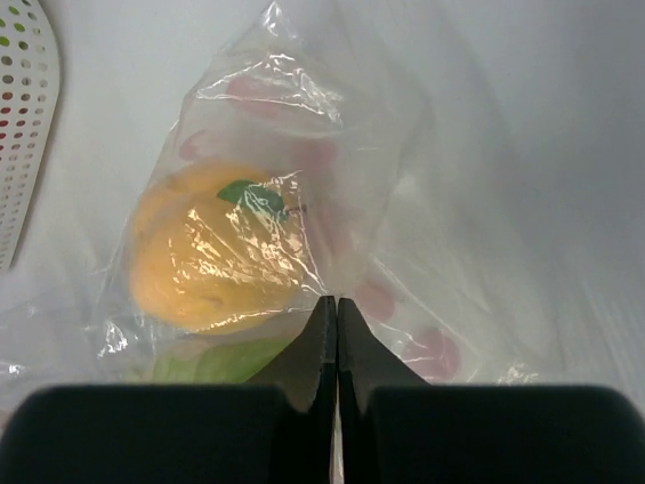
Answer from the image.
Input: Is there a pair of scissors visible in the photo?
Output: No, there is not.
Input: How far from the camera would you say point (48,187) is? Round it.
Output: Roughly 39 cm.
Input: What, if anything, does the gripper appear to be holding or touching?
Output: The gripper's fingertips appear to be at a clear plastic bag, though it is not certain that they are gripping it.
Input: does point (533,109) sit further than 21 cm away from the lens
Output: No.
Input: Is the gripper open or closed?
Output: It is closed.
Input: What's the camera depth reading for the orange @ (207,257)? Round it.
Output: Roughly 17 cm.
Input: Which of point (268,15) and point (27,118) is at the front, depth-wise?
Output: Point (268,15).
